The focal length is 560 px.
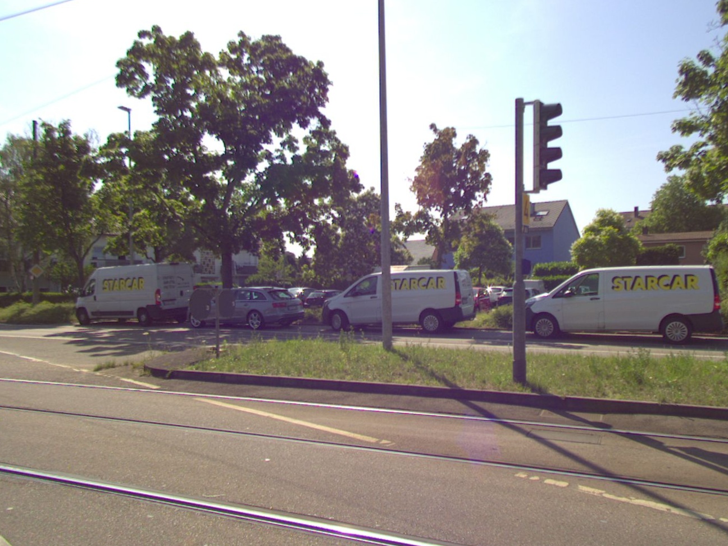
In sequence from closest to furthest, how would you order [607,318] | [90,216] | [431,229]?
[607,318], [431,229], [90,216]

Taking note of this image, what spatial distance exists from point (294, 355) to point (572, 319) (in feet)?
28.1

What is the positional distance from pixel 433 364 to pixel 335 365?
1.50 m

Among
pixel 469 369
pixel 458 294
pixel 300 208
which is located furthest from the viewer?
pixel 300 208

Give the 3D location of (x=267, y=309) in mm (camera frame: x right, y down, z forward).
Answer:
(-3345, 1234, 19565)

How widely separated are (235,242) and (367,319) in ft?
29.1

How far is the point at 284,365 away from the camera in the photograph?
8920mm

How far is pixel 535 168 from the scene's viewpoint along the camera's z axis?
22.9 feet

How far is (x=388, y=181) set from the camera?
10.0 meters

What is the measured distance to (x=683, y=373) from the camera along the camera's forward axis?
23.4 ft

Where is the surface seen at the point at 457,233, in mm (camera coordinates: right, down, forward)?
(3260, -1321, 19371)

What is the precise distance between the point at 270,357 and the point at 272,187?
1502 cm

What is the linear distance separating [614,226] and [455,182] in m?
25.4

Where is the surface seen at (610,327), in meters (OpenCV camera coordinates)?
(6.38, 1.37, 14.23)

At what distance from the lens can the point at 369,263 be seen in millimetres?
50795

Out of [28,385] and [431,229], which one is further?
[431,229]

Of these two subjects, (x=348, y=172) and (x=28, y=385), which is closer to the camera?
(x=28, y=385)

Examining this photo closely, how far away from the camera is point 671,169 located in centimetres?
1523

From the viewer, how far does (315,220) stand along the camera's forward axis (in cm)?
3034

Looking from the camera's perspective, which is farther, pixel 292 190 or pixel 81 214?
pixel 81 214

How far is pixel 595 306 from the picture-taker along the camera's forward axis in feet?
47.2

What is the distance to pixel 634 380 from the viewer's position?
6.91m

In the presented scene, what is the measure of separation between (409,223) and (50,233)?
19.9 m
